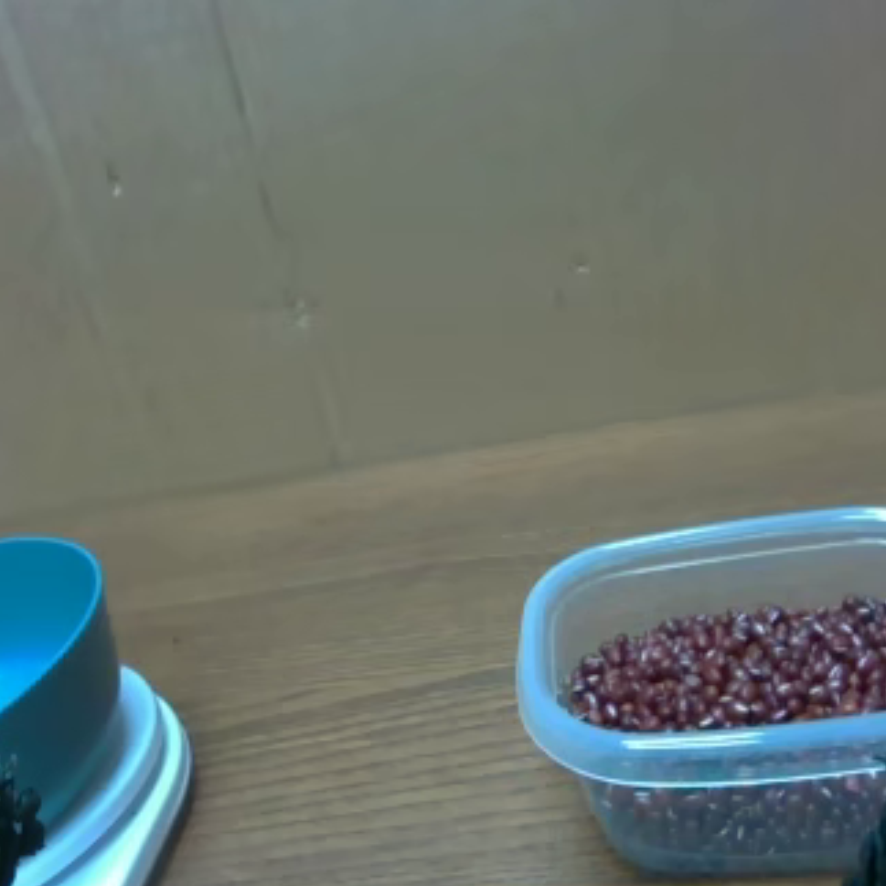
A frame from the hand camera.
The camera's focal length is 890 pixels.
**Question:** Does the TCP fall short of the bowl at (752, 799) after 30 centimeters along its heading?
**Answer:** nope

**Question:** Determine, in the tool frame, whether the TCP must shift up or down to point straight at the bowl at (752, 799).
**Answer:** The gripper should go down.

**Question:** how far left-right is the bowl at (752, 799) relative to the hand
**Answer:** Close to 8.5 centimeters right.

